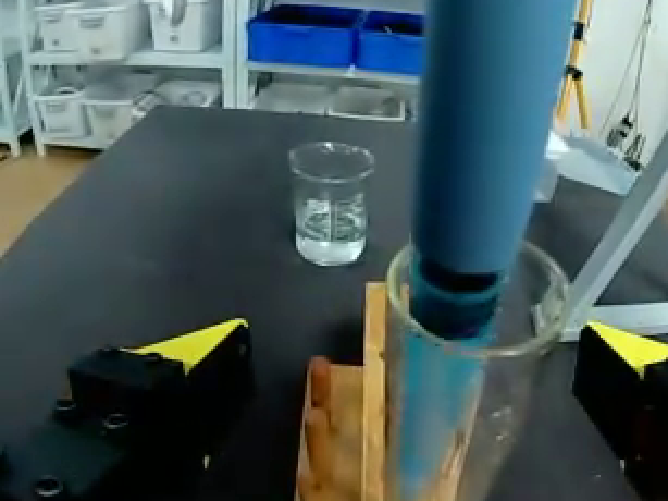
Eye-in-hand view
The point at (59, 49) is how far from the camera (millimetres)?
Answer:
1755 millimetres
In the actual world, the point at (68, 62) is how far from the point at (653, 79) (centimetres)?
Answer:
306.7 centimetres
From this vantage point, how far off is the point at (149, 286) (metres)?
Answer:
0.343 metres
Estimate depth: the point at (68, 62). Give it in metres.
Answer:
1.753 metres
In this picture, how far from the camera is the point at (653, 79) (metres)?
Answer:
1.978 metres
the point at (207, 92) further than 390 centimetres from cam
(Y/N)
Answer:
N
